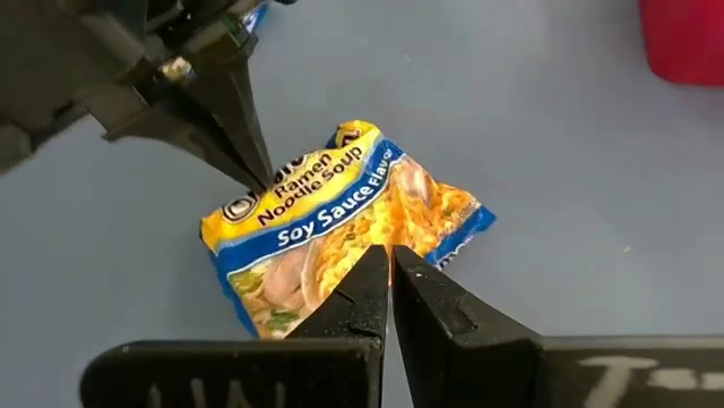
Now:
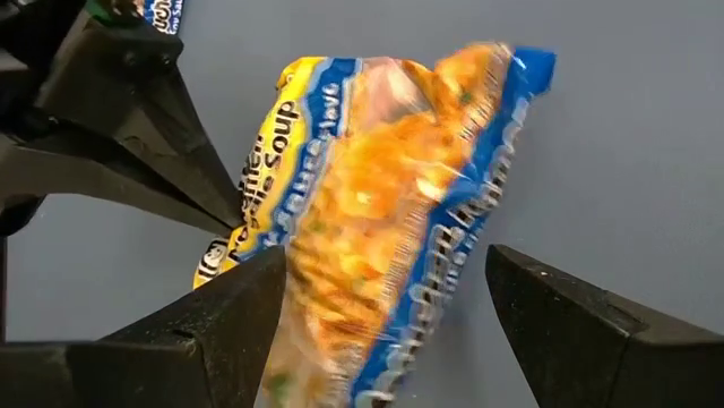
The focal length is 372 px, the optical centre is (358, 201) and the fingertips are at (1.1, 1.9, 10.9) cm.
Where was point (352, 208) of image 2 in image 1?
[376, 238]
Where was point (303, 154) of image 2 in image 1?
[354, 188]
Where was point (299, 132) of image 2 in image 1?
[354, 168]
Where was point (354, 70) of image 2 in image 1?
[399, 158]
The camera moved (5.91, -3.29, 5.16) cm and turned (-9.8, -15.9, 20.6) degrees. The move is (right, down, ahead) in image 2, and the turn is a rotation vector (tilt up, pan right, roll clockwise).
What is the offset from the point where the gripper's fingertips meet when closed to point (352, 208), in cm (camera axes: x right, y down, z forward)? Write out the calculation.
In image 1: (376, 238)
Lens distortion: small
Without the rotation = (376, 238) rotated by (9.8, 15.9, -20.6) degrees = (483, 147)
Disparity in x = 483 − 352 = 131 px
Pixels from centre = 483 − 358 = 125 px
Depth = (focal length × move right − pixels from centre × move ahead) ÷ disparity = (372 × 5.91 − 125 × 5.16) ÷ 131 = (2198.52 − 645) ÷ 131 = 1553.52 ÷ 131 = 11.9 cm
Right of the camera = (x − centre x) × depth ÷ focal length = (352 − 358) × 11.9 ÷ 372 = -0.2 cm
Down from the camera = (y − centre y) × depth ÷ focal length = (208 − 201) × 11.9 ÷ 372 = 0.2 cm
Offset = (right, down, depth) − fingertips = (-0.2, 0.2, 11.9) − (1.1, 1.9, 10.9) = (-1.3, -1.7, 1.0) cm
Would the fingertips close on that exact spot? maybe
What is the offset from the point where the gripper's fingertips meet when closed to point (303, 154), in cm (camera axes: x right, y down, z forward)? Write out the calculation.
In image 1: (354, 188)
Lens distortion: small
Without the rotation = (354, 188) rotated by (9.8, 15.9, -20.6) degrees = (442, 106)
Disparity in x = 442 − 303 = 139 px
Pixels from centre = 442 − 358 = 84 px
Depth = (focal length × move right − pixels from centre × move ahead) ÷ disparity = (372 × 5.91 − 84 × 5.16) ÷ 139 = (2198.52 − 433.44) ÷ 139 = 1765.08 ÷ 139 = 12.7 cm
Right of the camera = (x − centre x) × depth ÷ focal length = (303 − 358) × 12.7 ÷ 372 = -1.9 cm
Down from the camera = (y − centre y) × depth ÷ focal length = (154 − 201) × 12.7 ÷ 372 = -1.6 cm
Offset = (right, down, depth) − fingertips = (-1.9, -1.6, 12.7) − (1.1, 1.9, 10.9) = (-3.0, -3.5, 1.8) cm
Would the fingertips close on that exact spot? no
